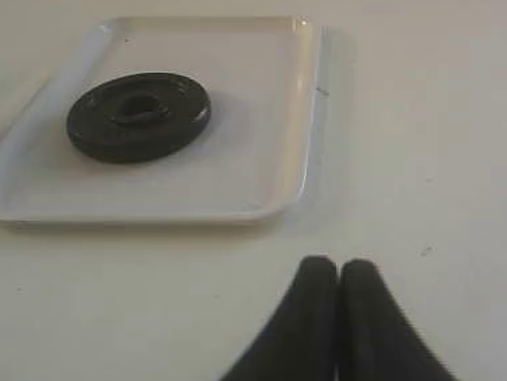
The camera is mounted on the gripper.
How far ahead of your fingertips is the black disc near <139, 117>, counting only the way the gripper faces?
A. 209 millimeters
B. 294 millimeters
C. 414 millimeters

B

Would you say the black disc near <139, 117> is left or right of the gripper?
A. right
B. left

B

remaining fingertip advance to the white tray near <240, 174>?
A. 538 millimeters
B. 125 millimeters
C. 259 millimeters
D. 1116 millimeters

C

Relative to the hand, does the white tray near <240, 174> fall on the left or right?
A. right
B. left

B

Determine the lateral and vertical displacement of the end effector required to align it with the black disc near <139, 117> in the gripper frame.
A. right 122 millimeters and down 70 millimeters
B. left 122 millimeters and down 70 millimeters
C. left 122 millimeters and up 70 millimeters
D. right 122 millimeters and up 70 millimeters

B

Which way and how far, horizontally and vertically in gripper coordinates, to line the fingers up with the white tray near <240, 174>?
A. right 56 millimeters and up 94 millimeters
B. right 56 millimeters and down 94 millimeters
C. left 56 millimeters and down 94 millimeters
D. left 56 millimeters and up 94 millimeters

C

